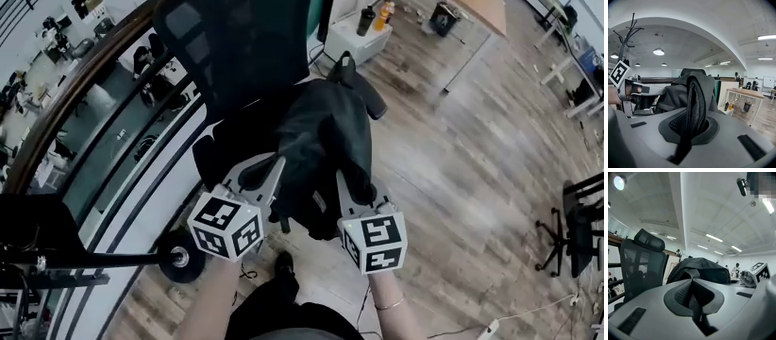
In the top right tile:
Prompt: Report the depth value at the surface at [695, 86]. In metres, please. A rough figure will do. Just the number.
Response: 0.1

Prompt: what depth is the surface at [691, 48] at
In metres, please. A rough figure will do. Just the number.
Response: 3.3

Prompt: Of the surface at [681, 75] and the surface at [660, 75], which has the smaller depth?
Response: surface at [681, 75]

